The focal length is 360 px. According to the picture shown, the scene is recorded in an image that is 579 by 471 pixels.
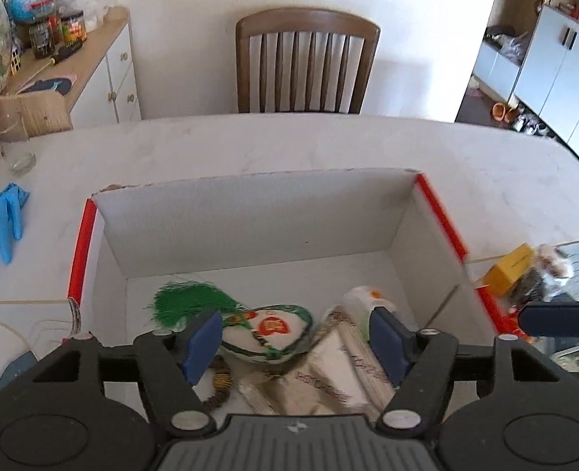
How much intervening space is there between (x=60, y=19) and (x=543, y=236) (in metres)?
1.130

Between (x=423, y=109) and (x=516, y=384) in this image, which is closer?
(x=516, y=384)

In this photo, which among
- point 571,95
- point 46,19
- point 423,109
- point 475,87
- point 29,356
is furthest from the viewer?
point 475,87

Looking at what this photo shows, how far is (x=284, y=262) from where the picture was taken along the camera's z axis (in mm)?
360

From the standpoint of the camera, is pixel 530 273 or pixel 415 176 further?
pixel 530 273

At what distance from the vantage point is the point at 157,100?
1133mm

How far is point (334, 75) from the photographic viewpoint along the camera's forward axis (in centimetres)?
113.0

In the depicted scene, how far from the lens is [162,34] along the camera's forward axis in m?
0.963

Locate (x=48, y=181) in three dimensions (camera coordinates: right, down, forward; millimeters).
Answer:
(-334, -71, 413)

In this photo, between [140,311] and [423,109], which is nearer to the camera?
[140,311]

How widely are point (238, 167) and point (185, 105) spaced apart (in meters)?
0.865

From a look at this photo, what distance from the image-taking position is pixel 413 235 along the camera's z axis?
321mm

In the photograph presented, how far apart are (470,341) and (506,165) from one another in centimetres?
42.1

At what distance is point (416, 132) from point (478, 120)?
221.2cm

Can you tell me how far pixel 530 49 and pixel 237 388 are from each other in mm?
2923

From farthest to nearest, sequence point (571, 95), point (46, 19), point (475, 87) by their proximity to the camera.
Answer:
point (475, 87), point (571, 95), point (46, 19)

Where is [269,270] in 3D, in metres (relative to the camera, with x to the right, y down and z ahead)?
(-0.020, 0.034, 0.354)

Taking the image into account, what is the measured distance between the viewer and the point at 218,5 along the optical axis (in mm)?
933

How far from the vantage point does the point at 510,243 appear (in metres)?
0.411

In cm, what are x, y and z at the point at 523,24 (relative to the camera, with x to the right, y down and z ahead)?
(202.5, -181.4, 221.5)

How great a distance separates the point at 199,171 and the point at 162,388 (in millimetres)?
401

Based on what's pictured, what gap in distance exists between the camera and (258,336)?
0.829ft

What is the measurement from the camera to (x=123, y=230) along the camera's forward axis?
28.4cm
